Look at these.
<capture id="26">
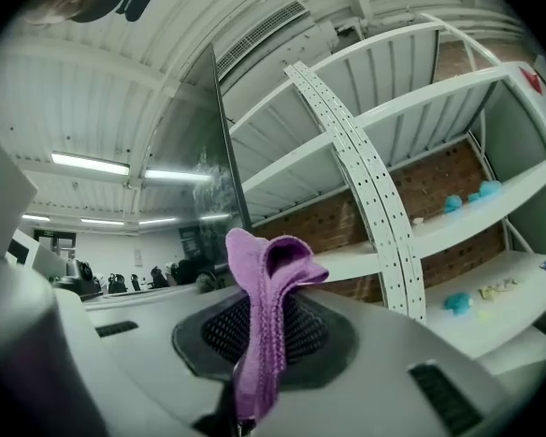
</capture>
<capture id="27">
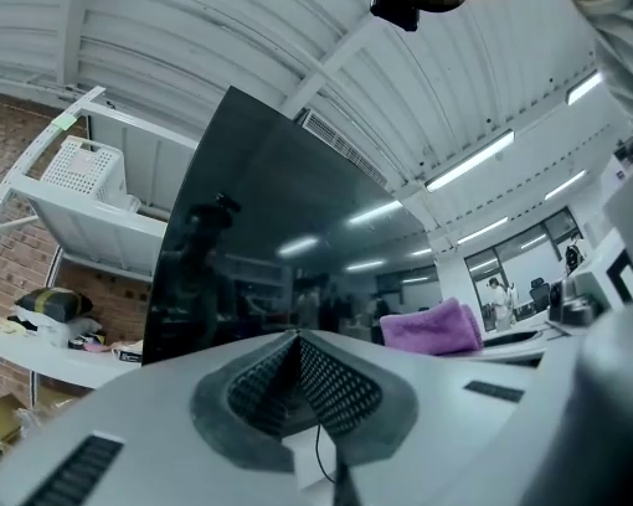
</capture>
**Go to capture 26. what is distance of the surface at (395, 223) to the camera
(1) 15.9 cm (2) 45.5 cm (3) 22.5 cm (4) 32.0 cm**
(4) 32.0 cm

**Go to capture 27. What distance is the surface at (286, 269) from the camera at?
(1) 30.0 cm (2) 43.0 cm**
(1) 30.0 cm

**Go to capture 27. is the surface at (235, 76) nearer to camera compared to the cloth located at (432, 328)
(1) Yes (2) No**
(2) No

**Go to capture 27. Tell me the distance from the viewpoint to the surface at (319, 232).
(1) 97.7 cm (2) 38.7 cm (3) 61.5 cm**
(2) 38.7 cm

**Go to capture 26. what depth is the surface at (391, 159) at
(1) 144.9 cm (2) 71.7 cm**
(2) 71.7 cm

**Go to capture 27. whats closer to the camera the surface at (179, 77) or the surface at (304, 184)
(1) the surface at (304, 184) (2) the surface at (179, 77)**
(1) the surface at (304, 184)

